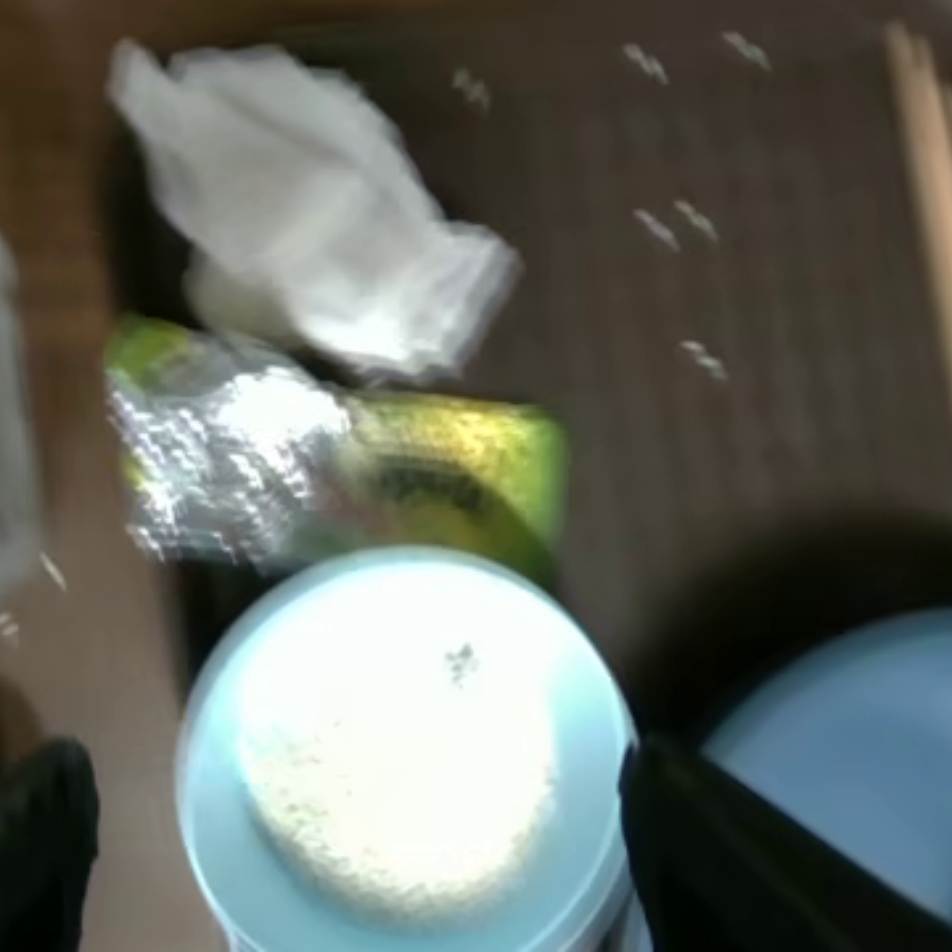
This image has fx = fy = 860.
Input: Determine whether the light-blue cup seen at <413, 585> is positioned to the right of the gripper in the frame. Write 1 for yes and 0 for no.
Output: 1
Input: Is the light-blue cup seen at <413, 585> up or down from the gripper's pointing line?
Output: down
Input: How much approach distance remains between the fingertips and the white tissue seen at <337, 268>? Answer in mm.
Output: 175
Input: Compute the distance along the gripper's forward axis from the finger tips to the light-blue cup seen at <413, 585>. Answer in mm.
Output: 123
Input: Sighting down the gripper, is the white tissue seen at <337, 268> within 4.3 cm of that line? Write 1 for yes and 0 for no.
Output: 1
